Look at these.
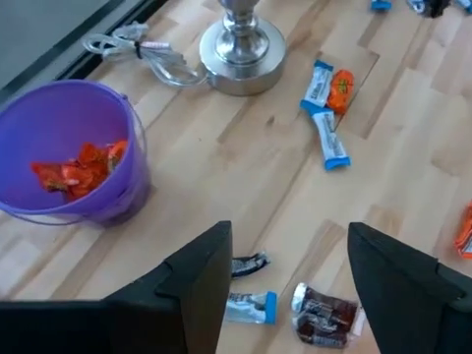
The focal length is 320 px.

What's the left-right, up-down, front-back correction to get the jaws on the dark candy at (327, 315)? Right 0.059 metres; down 0.197 metres; forward 0.172 metres
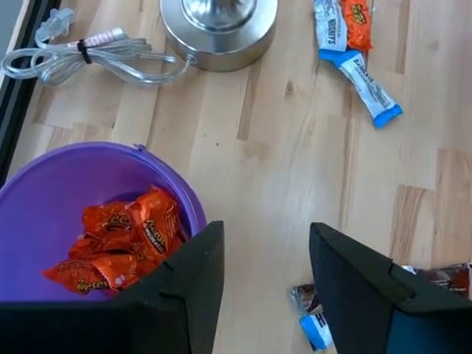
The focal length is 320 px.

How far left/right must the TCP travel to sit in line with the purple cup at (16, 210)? Left 0.169 metres
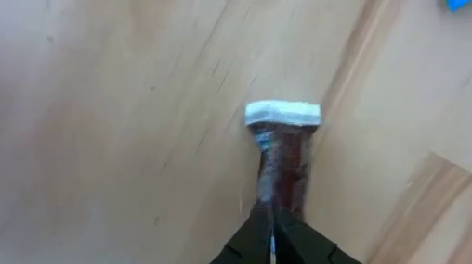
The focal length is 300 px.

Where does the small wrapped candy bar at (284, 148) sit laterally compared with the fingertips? Right 0.007 metres
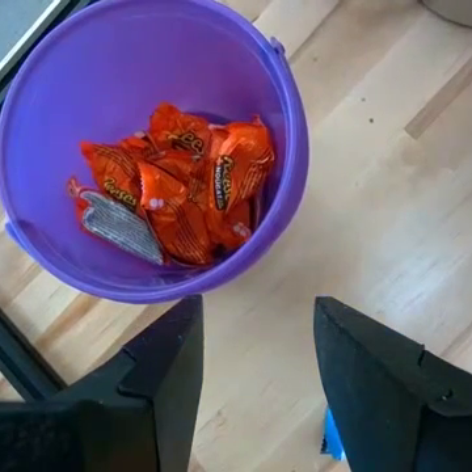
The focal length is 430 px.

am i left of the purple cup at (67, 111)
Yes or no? No
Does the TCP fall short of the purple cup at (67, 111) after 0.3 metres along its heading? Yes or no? No
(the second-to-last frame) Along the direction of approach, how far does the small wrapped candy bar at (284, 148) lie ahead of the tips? ~0.028 metres
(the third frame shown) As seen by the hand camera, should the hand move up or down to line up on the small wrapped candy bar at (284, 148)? Up
